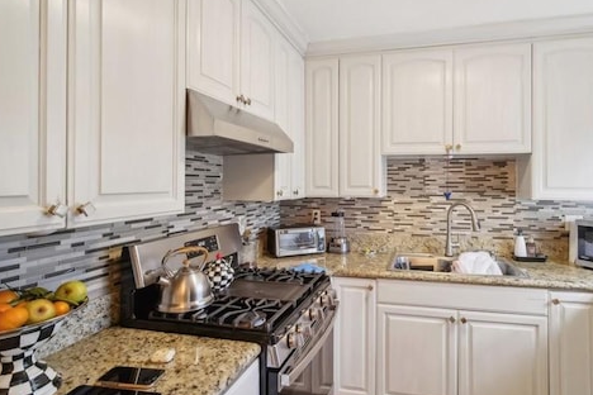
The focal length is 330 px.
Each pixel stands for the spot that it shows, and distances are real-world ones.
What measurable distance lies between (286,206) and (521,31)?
2101 mm

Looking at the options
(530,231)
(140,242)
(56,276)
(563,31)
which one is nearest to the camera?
(56,276)

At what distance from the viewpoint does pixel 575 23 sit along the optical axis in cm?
179

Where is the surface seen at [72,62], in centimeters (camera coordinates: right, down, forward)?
(-55, -34, 87)

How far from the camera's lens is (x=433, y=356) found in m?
1.97

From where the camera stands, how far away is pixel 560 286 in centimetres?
169

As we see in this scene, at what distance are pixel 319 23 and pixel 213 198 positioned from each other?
4.28 feet

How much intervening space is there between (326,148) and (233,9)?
1.17m

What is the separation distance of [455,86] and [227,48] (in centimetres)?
154

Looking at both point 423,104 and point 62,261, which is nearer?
point 62,261

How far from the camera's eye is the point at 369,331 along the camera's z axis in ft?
6.85

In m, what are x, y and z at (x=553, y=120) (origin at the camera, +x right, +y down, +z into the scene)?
(1.65, -0.49, 1.93)

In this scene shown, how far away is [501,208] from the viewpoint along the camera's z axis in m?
2.31

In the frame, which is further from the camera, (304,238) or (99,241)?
(304,238)

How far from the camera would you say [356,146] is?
2380mm

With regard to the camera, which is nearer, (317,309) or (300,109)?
(317,309)

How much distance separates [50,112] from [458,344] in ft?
7.02

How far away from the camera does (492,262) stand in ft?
6.90

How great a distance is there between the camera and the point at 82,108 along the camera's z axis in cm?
90

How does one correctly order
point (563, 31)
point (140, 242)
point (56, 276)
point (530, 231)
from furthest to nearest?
point (530, 231), point (563, 31), point (140, 242), point (56, 276)

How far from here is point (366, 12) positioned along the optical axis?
190cm

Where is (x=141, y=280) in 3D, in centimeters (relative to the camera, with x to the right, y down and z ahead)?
(-59, 31, 138)

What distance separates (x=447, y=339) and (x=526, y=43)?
6.32 feet
